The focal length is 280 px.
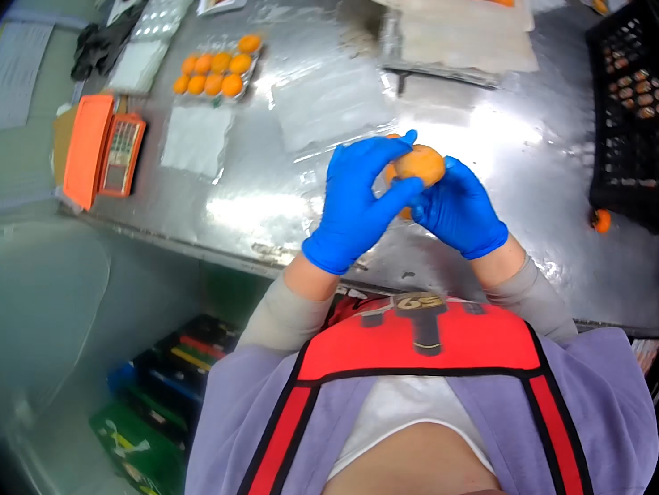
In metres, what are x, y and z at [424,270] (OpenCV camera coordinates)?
(0.179, 0.043, 0.500)

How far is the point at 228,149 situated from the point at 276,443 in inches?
20.59

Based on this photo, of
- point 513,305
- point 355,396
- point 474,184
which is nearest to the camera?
point 355,396

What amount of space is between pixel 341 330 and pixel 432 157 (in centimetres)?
20.1

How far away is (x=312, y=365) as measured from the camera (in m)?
0.23

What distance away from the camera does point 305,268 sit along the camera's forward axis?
0.29 metres

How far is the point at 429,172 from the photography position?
26.3cm

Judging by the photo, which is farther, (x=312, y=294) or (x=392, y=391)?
(x=312, y=294)

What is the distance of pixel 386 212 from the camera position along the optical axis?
0.26 meters

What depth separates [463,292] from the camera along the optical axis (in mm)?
498

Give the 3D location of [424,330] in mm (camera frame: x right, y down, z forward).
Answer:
(86, 77, 236)

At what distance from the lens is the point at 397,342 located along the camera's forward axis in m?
0.23

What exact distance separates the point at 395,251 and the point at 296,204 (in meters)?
0.21

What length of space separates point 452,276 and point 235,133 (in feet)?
1.71

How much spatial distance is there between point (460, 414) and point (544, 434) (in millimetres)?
74

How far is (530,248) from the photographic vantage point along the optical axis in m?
0.43

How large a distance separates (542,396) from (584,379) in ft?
0.17

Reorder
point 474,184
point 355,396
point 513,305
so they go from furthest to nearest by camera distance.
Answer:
1. point 513,305
2. point 474,184
3. point 355,396

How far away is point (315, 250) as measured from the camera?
27.5cm

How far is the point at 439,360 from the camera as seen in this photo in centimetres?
20.1

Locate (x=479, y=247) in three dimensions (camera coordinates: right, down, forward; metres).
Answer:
(0.177, 0.000, 0.293)
